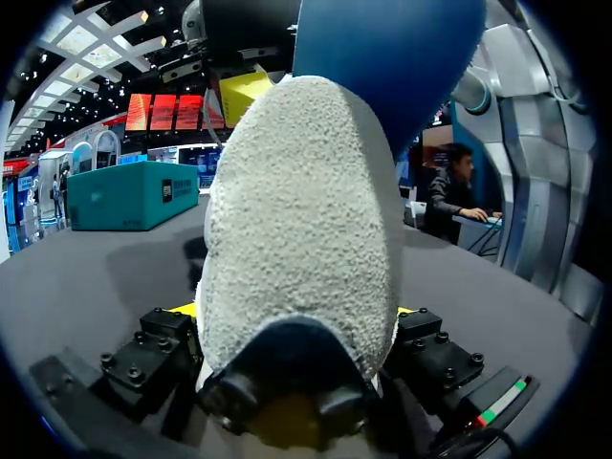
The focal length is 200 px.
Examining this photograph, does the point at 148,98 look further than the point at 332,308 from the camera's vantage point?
Yes

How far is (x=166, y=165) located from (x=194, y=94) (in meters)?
5.692

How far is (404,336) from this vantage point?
0.202 feet

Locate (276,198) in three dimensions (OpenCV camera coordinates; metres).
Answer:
(-0.006, -0.008, 0.050)

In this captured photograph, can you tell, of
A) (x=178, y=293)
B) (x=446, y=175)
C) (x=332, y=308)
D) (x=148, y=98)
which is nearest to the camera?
(x=332, y=308)

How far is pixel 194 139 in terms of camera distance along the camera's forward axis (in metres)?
4.437

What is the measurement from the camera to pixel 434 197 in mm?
1185

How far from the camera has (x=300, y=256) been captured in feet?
0.162

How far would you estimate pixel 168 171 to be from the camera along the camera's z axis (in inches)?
15.87

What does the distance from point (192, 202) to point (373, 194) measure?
66.6 centimetres

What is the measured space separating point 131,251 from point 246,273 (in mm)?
294

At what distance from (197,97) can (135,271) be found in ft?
19.525

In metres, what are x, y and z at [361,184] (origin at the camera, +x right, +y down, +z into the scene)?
(0.017, -0.012, 0.052)

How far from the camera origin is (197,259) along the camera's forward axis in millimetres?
228

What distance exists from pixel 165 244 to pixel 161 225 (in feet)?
0.471

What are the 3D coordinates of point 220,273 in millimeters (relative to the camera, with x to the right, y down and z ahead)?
(-21, 12, 50)

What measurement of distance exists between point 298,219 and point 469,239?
123.6 cm

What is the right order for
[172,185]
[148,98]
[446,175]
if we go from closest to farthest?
[172,185] < [446,175] < [148,98]

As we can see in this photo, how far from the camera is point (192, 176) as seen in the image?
580mm

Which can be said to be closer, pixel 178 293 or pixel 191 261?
pixel 178 293

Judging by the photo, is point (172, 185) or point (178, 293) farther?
point (172, 185)

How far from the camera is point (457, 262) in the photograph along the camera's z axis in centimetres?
24.0

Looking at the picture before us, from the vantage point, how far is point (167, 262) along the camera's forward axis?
0.209m
